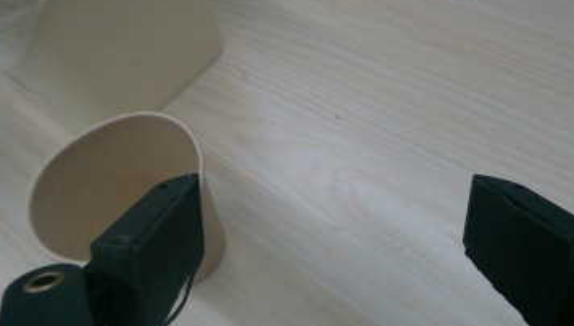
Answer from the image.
please estimate depth for pixel (15, 28)
(in m)
Answer: 0.179
Which sits in front relative to the camera, pixel (376, 7) or pixel (270, 207)?
Answer: pixel (270, 207)
Can you tell if pixel (263, 318) is more than 0.09 metres away from the camera?
Answer: Yep
For this image, determine the depth of pixel (139, 149). (in m)
Answer: 0.183
How far is pixel (376, 7) to pixel (139, 149), in m?
Answer: 0.259
Quick one: depth of pixel (318, 192), in m?
Answer: 0.228
